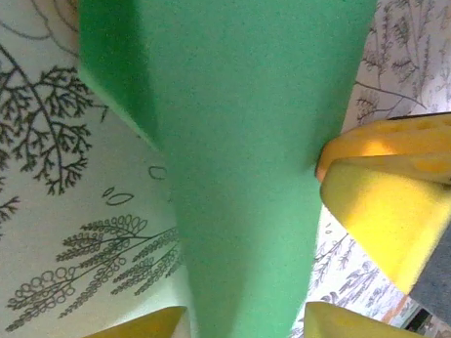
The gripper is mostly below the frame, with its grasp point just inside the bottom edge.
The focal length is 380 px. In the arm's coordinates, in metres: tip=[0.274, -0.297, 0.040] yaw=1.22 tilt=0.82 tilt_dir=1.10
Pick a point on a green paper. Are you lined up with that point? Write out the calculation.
Green paper: at (253, 33)
Spot straight below the gripper: (185, 275)
Error right in the picture ≈ 0.025 m
Error up in the picture ≈ 0.062 m
Picture right, in the arm's axes = (cos(yaw), sin(yaw)) = (cos(1.22), sin(1.22)) = (0.344, 0.939)
Picture up, in the arm's axes = (-sin(yaw), cos(yaw)) = (-0.939, 0.344)
Move = error right · picture right + error up · picture up = 0.025 · (0.344, 0.939) + 0.062 · (-0.939, 0.344) = (-0.050, 0.045) m
New position = tip + move = (0.274, -0.297) + (-0.050, 0.045) = (0.224, -0.252) m
Length of the move = √((-0.050)² + 0.045²) = 0.067 m
Lined up (within 0.02 m)? 0.067 ≥ 0.02, so no
